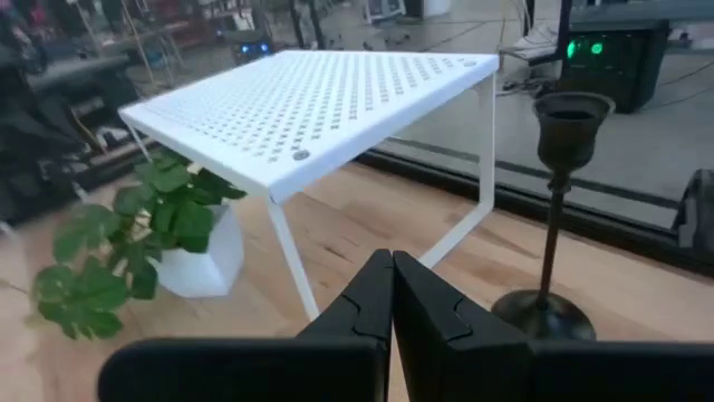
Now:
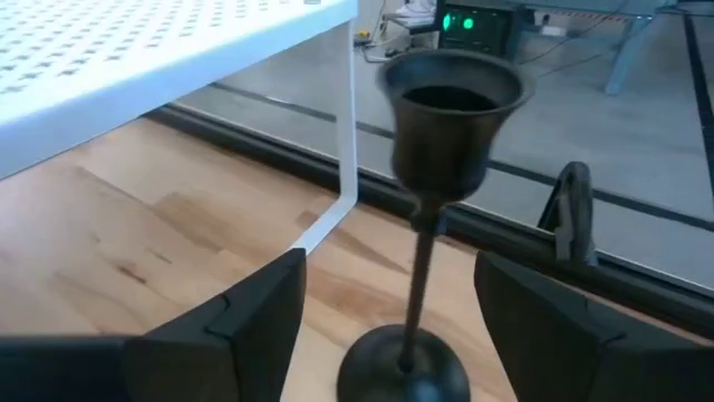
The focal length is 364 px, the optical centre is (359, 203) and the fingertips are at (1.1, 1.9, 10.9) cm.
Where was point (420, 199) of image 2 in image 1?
[553, 171]
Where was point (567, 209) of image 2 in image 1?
[692, 210]
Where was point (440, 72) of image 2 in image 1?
[564, 103]
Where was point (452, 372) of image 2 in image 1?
[579, 316]
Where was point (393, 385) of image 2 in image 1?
[533, 315]
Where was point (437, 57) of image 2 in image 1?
[560, 96]
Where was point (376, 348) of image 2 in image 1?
[517, 298]
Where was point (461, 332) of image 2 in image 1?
[586, 297]
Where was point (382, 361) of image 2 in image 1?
[522, 303]
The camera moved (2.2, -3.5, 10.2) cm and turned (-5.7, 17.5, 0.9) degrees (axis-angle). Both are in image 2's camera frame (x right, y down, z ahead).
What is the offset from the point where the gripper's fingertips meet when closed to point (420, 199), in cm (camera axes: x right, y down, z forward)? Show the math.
In image 1: (553, 171)
Lens distortion: small
Corrected for the turn = (553, 171) rotated by (5.7, -17.5, -0.9) degrees = (428, 137)
Shift in y = 137 − 199 = -62 px
Pixels from centre = 137 − 203 = -66 px
Depth = (focal length × move down − pixels from centre × move ahead) ÷ shift = (364 × (-3.5) − (-66) × 10.2) ÷ (-62) = (-1274 − (-673.2)) ÷ (-62) = -600.8 ÷ (-62) = 9.7 cm
Right of the camera = (x − centre x) × depth ÷ focal length = (420 − 359) × 9.7 ÷ 364 = 1.6 cm
Down from the camera = (y − centre y) × depth ÷ focal length = (199 − 203) × 9.7 ÷ 364 = -0.1 cm
From the fingertips = (right, down, depth) − fingertips = (1.6, -0.1, 9.7) − (1.1, 1.9, 10.9) = (0.5, -2.0, -1.2) cm
Between the fingers? no
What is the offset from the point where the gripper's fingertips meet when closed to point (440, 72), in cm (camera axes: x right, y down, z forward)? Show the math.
In image 1: (564, 103)
Lens distortion: small
Corrected for the turn = (564, 103) rotated by (5.7, -17.5, -0.9) degrees = (438, 74)
Shift in x = 438 − 440 = -2 px, too small to triangulate
Depth ≈ 9.1 cm
Right of the camera = (x − centre x) × depth ÷ focal length = (440 − 359) × 9.1 ÷ 364 = 2.0 cm
Down from the camera = (y − centre y) × depth ÷ focal length = (72 − 203) × 9.1 ÷ 364 = -3.3 cm
From the fingertips = (right, down, depth) − fingertips = (2.0, -3.3, 9.1) − (1.1, 1.9, 10.9) = (0.9, -5.2, -1.8) cm
Between the fingers? no
